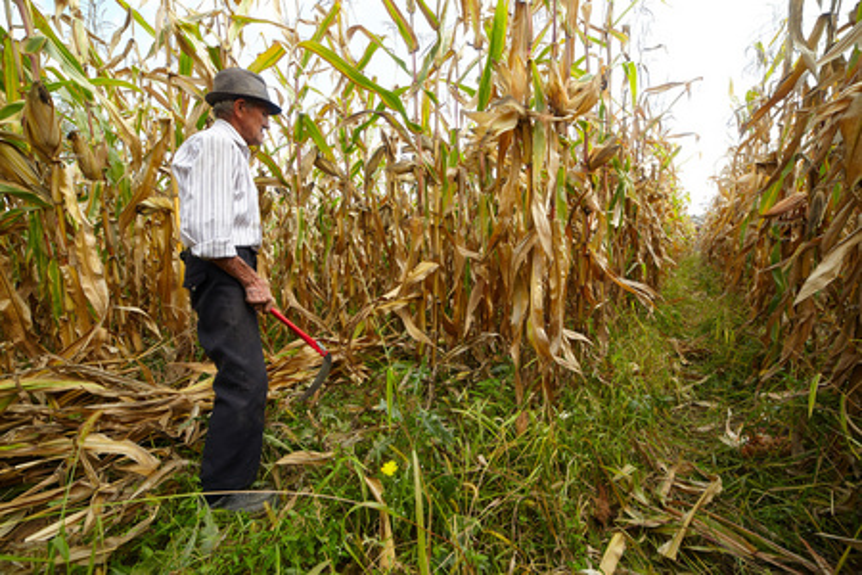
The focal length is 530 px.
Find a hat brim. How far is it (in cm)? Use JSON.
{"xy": [244, 96], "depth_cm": 205.8}
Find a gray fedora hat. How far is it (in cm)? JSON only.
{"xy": [240, 89], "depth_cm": 203.9}
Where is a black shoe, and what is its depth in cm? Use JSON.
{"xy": [246, 501], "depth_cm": 192.1}
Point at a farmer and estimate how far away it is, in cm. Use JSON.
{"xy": [226, 282], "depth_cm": 198.7}
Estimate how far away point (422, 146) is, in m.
2.496
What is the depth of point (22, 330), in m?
2.227
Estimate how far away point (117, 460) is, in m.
2.093
